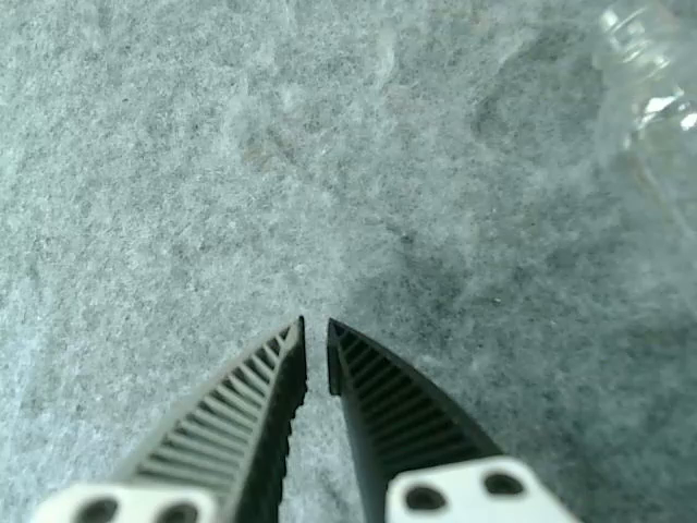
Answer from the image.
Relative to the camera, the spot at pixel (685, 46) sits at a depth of 0.123 m.
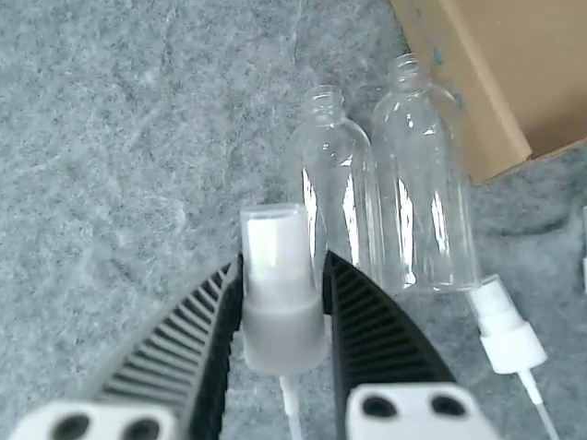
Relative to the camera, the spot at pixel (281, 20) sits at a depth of 0.224 m.
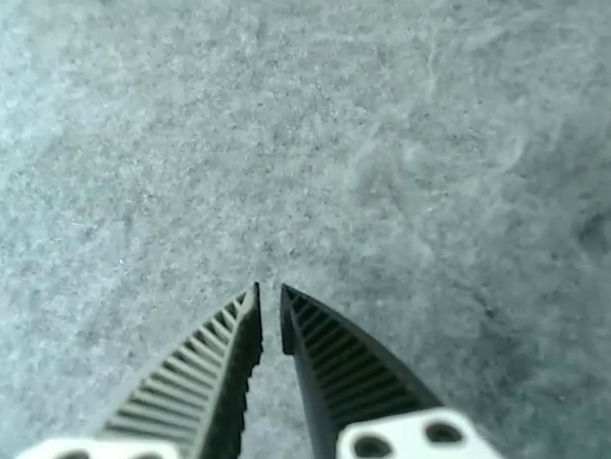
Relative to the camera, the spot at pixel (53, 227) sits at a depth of 0.185 m.
